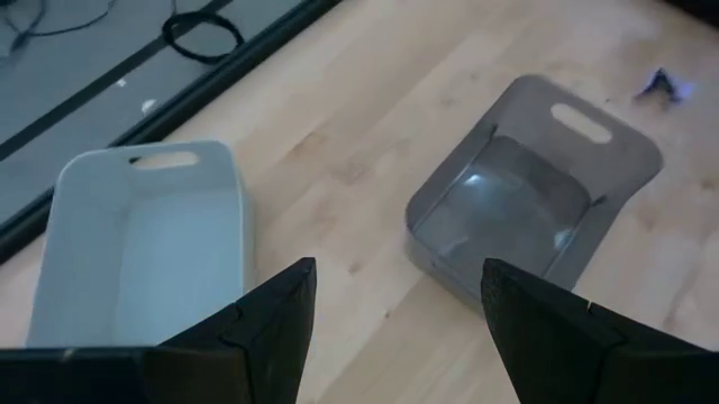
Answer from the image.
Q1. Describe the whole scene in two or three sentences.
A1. Two open plastic bins with handle cutouts, one pale and one dark grey, sit on a light wooden surface. The black fingers of a gripper reach in from the bottom edge, and a small dark object lies near the upper right. Beyond a black rail at the upper left is a grey area with some black cables.

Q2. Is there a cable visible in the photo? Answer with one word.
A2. Yes

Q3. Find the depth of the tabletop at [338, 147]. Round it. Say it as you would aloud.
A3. Thirty-nine centimetres

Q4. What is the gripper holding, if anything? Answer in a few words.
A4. Nothing, its fingers are open.

